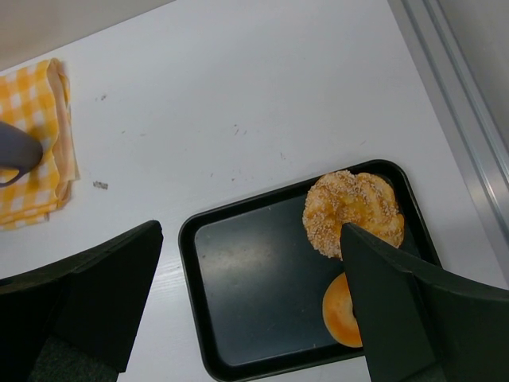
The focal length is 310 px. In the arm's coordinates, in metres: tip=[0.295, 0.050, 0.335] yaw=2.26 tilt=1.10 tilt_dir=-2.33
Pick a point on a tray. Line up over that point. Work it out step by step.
Tray: at (258, 280)
Going straight down, the gripper lands at: (308, 247)
Offset right in the image ~ -0.073 m
Offset up in the image ~ -0.048 m
Image right, in the arm's axes = (cos(yaw), sin(yaw)) = (cos(2.26), sin(2.26)) = (-0.636, 0.772)
Image up, in the arm's axes = (-sin(yaw), cos(yaw)) = (-0.772, -0.636)
Move = offset right * image right + offset up * image up = -0.073 * (-0.636, 0.772) + (-0.048) * (-0.772, -0.636) = (0.083, -0.026) m
Target = tip + move = (0.295, 0.050) + (0.083, -0.026) = (0.378, 0.024) m
Distance to move = sqrt(0.083**2 + (-0.026)**2) = 0.087 m
Lined up to begin with (within 0.02 m)? 0.087 >= 0.02, so no
